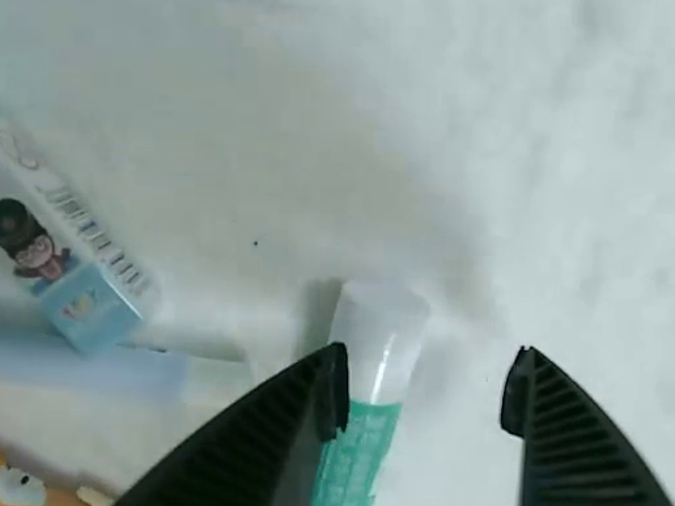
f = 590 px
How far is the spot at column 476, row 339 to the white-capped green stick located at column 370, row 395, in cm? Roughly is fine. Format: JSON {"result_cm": 3}
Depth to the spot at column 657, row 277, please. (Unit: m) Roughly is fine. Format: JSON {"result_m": 0.13}
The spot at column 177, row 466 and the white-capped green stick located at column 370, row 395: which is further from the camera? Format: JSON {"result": "white-capped green stick located at column 370, row 395"}
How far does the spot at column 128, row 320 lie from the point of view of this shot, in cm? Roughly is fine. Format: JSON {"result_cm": 13}
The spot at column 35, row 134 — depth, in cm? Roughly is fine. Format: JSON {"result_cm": 13}
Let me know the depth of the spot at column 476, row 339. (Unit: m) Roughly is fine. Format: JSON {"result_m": 0.14}
